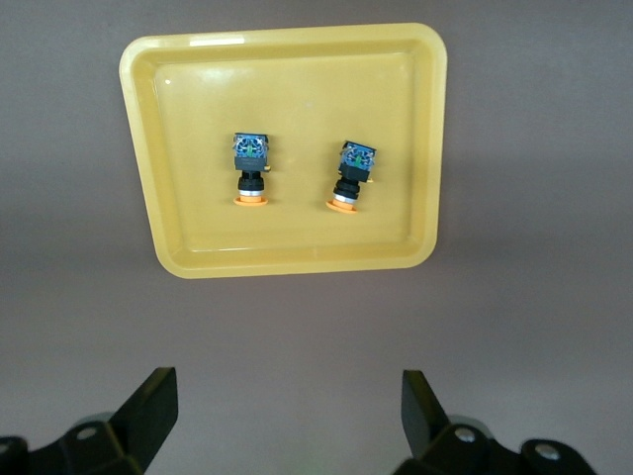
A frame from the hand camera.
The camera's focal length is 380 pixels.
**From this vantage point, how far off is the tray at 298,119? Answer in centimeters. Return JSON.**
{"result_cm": 43.1}

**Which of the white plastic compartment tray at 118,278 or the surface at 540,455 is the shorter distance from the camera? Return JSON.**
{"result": null}

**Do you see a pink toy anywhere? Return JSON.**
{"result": false}

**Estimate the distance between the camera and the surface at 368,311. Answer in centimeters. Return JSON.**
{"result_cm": 51.2}

